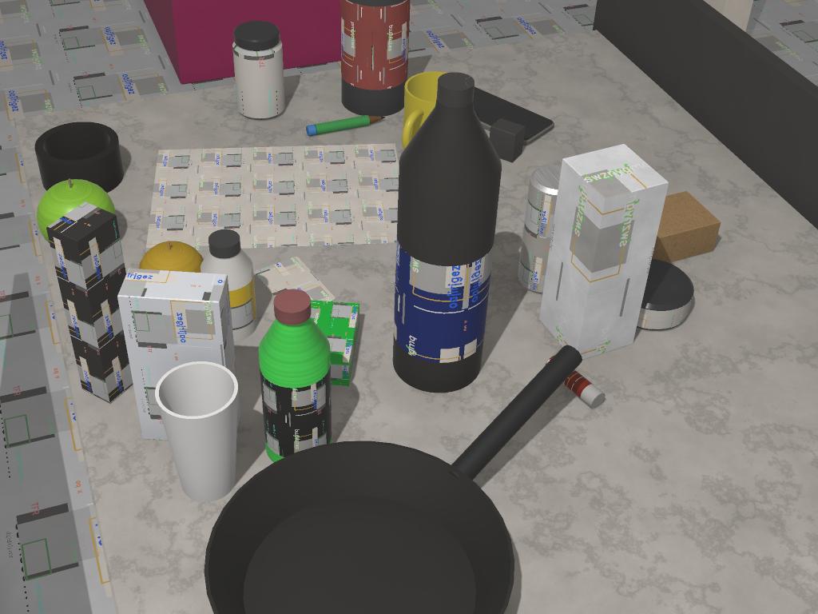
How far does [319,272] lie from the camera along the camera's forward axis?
3.891ft

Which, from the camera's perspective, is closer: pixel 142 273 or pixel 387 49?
pixel 142 273

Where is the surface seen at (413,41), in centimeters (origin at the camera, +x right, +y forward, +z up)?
(1.4, 354.9, 86.3)

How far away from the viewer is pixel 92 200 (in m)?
1.157

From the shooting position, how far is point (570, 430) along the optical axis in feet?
3.340

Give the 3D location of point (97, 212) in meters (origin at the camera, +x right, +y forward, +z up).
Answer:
(-0.267, 0.932, 0.081)

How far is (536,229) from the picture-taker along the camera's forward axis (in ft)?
3.670

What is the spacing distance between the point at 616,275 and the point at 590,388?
0.360 ft

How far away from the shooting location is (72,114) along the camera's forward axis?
55.88 inches

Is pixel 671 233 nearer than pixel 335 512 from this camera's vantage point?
No

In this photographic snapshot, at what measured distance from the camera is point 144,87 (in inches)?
128.50

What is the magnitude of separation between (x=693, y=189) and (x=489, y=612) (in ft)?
2.265

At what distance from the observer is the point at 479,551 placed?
888 mm

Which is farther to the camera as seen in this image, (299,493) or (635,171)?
(635,171)

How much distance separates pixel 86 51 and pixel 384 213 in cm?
246.5

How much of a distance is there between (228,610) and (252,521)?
8.9 centimetres

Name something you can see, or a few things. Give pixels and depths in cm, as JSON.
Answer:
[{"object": "card", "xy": [293, 279], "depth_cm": 117.4}, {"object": "marker", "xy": [341, 125], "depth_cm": 140.2}]

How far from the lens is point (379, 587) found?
87.4 cm
